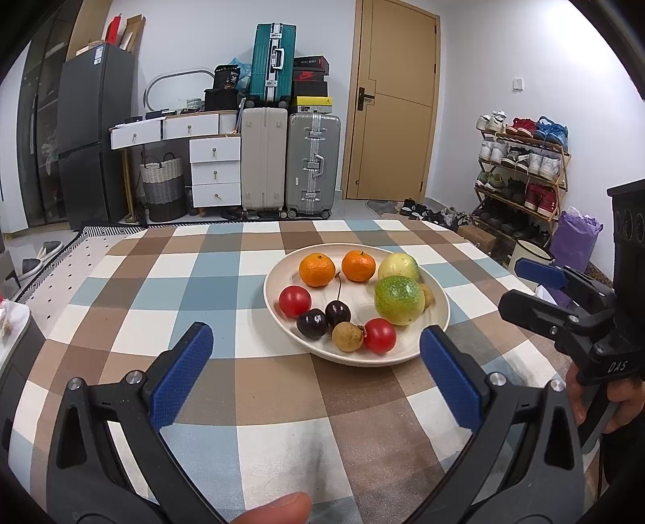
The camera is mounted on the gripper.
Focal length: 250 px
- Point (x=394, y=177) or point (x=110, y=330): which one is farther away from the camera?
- point (x=394, y=177)
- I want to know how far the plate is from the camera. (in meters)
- 0.32 metres
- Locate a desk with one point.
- (x=169, y=282)
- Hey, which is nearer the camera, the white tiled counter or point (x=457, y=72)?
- No white tiled counter in view, so I can't say.
